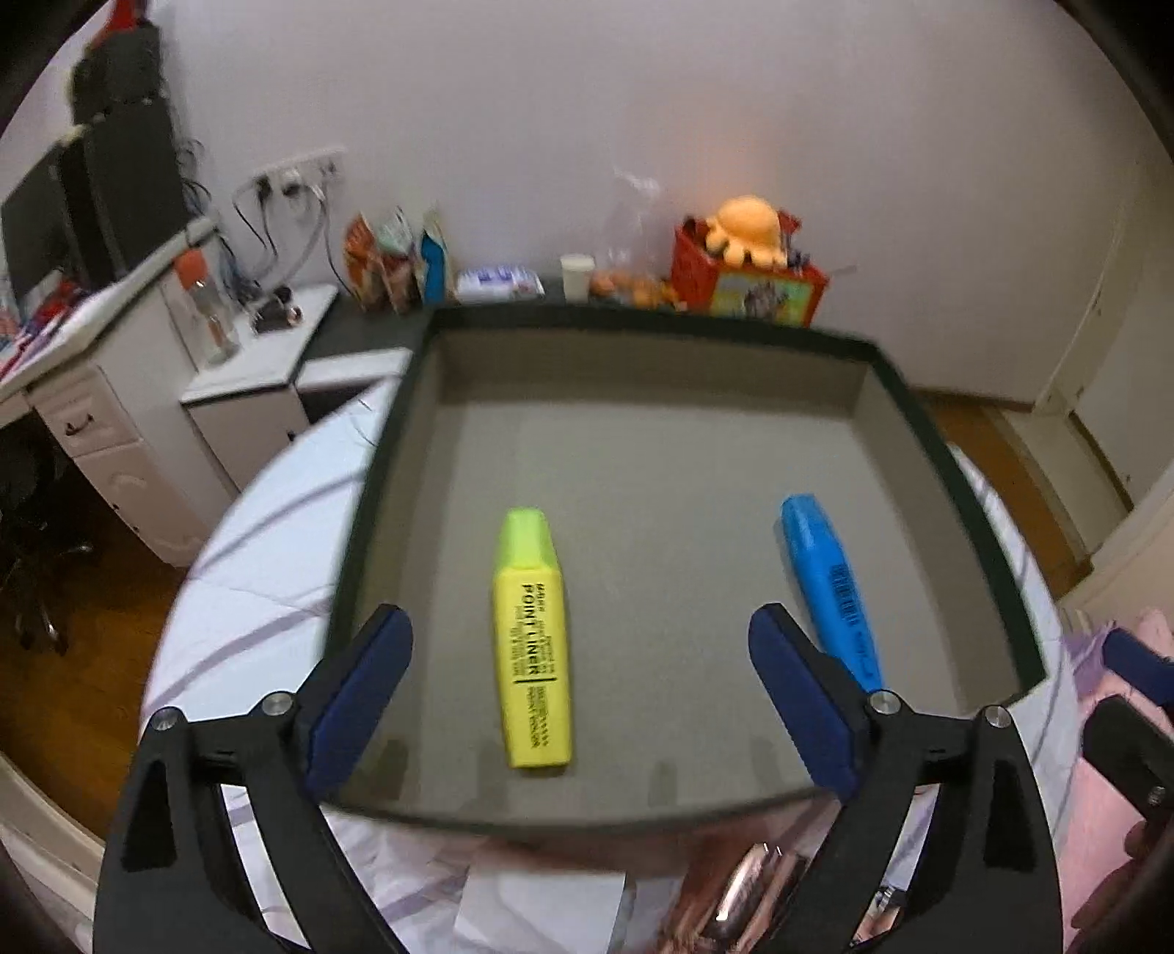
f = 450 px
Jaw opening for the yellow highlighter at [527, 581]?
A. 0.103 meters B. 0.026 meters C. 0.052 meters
B. 0.026 meters

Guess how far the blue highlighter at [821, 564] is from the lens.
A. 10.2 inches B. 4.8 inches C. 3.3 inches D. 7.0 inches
D. 7.0 inches

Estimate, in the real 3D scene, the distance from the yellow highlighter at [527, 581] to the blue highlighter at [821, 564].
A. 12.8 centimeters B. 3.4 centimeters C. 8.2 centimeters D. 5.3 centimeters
A. 12.8 centimeters

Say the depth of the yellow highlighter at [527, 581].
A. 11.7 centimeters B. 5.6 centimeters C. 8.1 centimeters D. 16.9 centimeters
D. 16.9 centimeters

